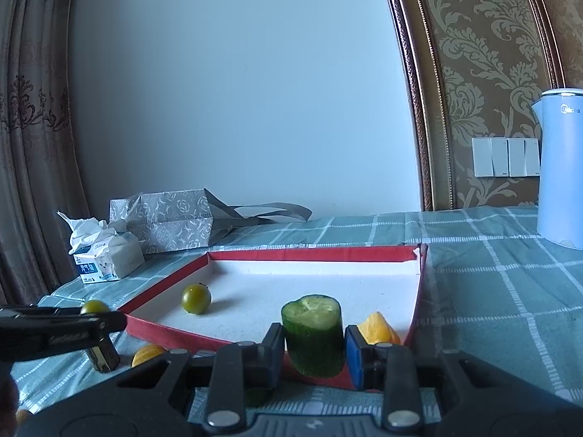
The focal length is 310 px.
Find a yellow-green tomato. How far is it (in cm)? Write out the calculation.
Pixel: (195, 301)
Edge pixels: (196, 283), (196, 314)
Size in pixels = 314 - 283 = 31 px
Actual size ~ 3.4 cm
Depth = focal length * actual size / size in pixels = 310 * 3.4 / 31 = 34.0 cm
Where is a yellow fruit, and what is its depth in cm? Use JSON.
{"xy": [376, 331], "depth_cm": 21.4}
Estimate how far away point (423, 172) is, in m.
0.620
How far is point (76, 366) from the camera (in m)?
0.254
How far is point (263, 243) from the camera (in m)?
0.555
